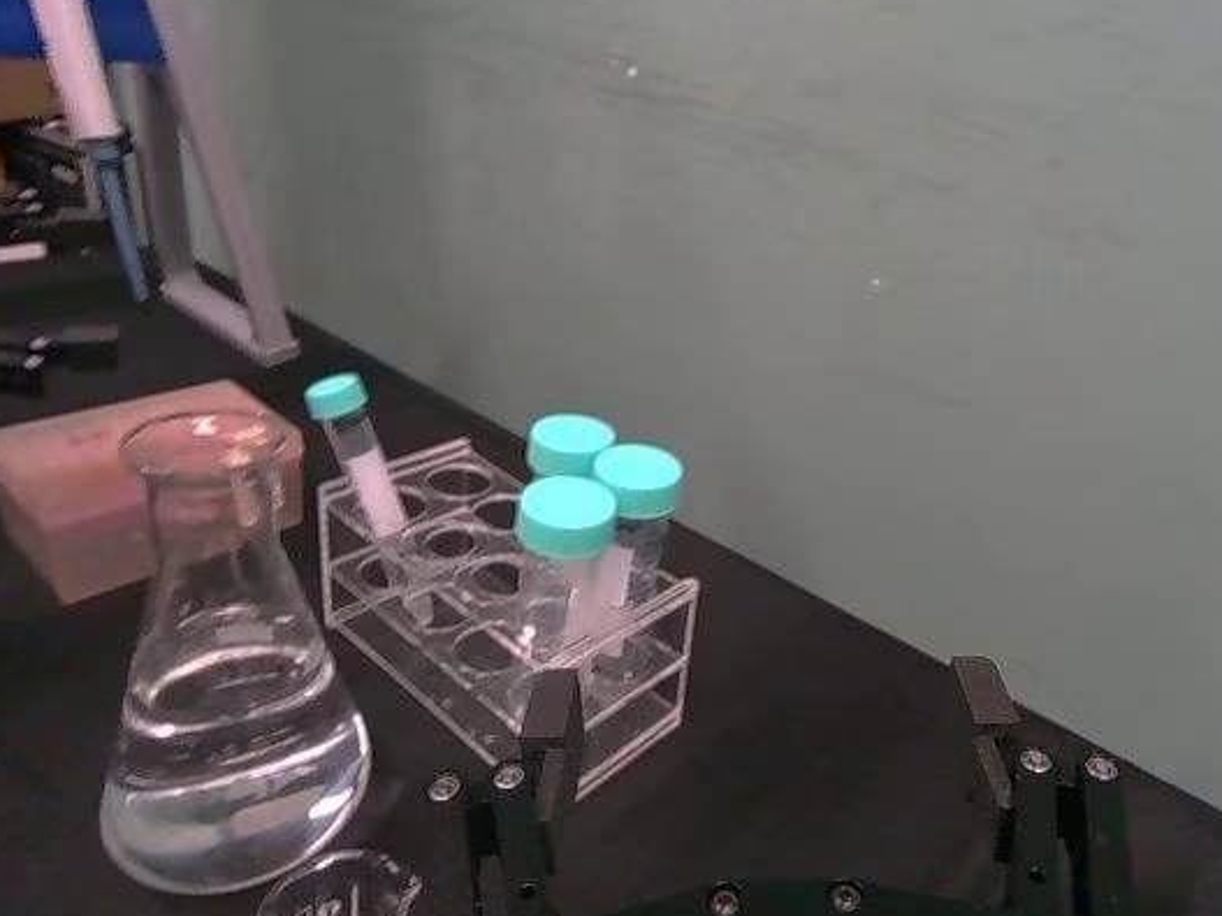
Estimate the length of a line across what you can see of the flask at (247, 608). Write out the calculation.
Actual span ≈ 15.2 cm
Opposite edges: (228, 891), (261, 419)
Span in the image = √((261 - 228)² + (891 - 419)²) = 473 px
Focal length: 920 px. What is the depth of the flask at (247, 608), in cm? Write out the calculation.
Distance = focal length · actual span / span in the image = 920 · 15.2 / 473 = 29.6 cm
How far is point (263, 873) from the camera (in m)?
0.295
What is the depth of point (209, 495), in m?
0.259
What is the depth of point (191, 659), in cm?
28.1
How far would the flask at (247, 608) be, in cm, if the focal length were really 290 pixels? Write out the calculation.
Distance = focal length · actual span / span in the image = 290 · 15.2 / 473 = 9.3 cm
